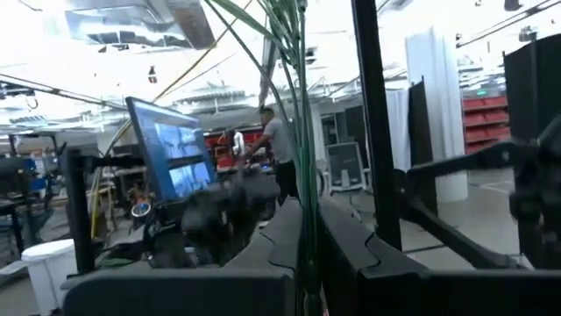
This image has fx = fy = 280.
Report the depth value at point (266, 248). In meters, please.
0.066m or so.
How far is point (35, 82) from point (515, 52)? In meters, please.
Looks like 5.085m.
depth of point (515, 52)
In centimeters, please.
Its depth is about 208.8cm.
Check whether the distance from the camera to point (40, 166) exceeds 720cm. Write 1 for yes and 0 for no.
0
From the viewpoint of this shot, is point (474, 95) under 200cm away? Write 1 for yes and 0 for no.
0
